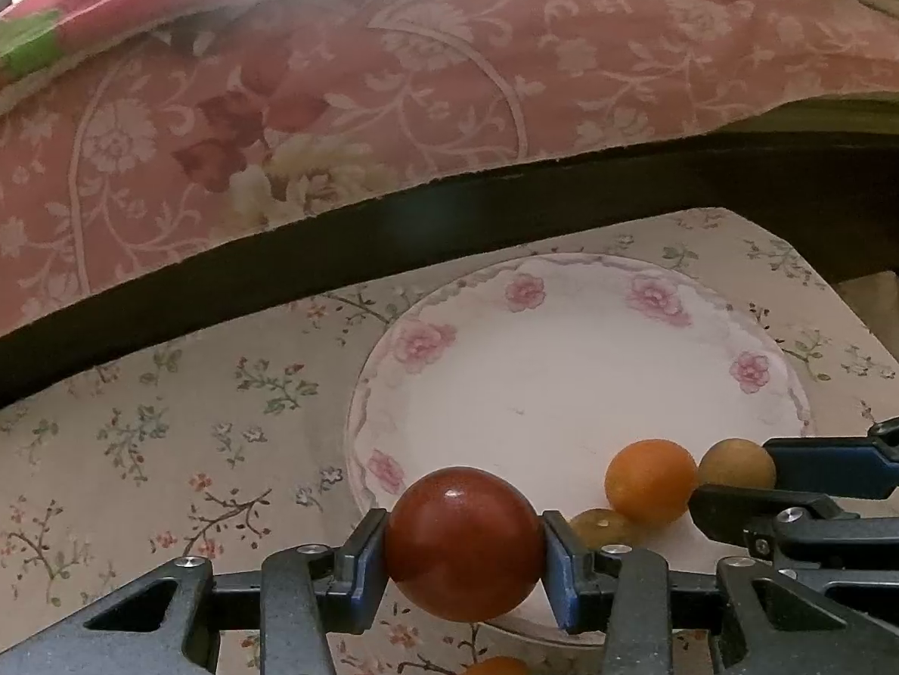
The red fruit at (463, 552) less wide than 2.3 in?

Yes.

